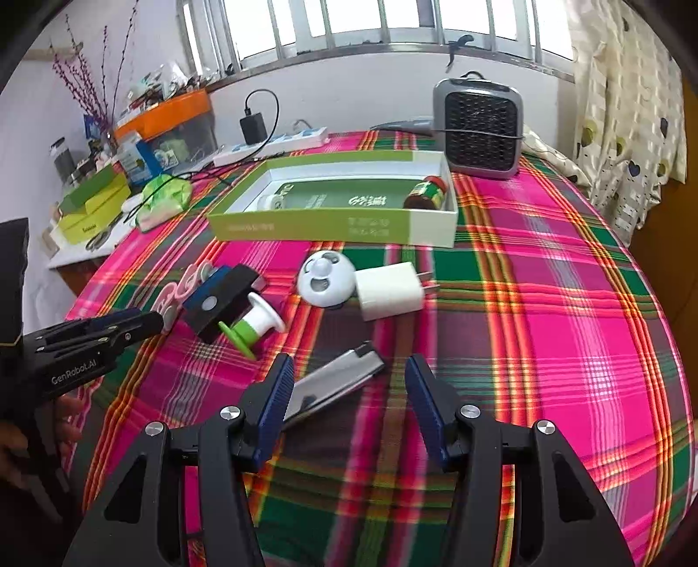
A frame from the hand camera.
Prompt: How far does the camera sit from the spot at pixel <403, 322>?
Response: 0.17 m

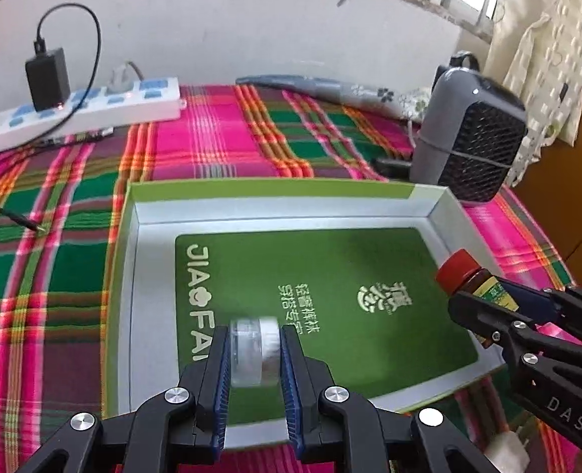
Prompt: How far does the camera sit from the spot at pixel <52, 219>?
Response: 0.17 m

